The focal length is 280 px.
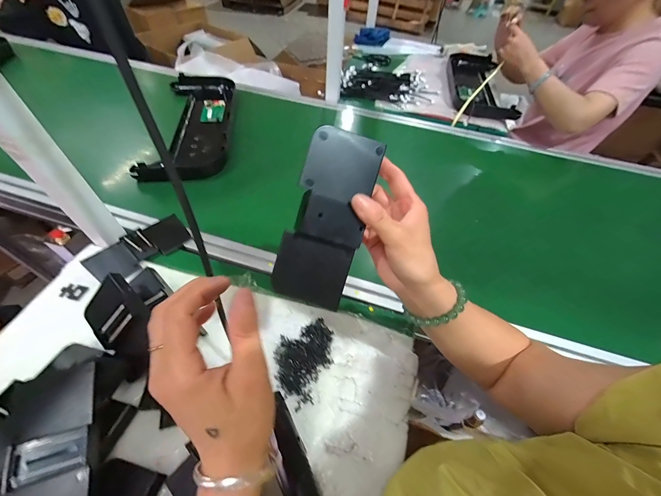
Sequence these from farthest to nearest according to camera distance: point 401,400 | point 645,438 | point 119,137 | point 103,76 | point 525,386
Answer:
point 119,137, point 103,76, point 401,400, point 525,386, point 645,438

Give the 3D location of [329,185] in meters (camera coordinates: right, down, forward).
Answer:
(-0.001, -0.057, 0.255)

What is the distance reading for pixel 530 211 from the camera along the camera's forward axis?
0.948 metres

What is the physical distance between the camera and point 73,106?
120.8cm

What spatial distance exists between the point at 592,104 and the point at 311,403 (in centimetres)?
99.5

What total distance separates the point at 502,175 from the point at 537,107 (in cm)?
20.7

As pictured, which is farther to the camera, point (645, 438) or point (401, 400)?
point (401, 400)

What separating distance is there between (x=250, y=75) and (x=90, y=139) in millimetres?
835

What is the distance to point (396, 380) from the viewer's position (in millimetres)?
399

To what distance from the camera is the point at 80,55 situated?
3.713 feet

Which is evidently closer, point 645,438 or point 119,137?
point 645,438

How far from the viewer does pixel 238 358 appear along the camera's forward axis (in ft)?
0.550

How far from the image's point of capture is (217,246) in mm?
532

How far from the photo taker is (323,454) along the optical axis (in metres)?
0.340

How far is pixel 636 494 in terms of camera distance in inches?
5.79

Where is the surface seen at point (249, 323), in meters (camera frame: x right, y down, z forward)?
(-0.052, 0.048, 0.177)

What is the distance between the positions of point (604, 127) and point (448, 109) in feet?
1.453

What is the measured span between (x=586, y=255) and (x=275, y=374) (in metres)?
1.021

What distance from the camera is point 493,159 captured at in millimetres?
878

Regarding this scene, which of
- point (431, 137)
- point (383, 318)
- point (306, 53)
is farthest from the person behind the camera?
point (306, 53)

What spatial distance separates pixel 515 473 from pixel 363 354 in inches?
9.82

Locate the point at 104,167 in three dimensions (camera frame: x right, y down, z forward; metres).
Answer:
(-1.123, -0.402, 1.385)

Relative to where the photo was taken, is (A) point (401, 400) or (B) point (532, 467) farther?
(A) point (401, 400)
